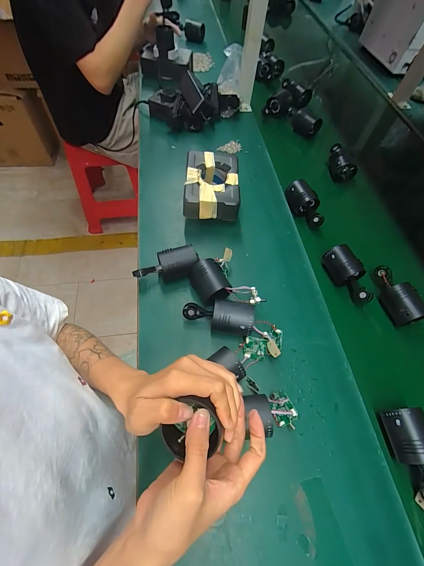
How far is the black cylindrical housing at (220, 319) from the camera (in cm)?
43.1
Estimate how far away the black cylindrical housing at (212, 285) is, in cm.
45.6
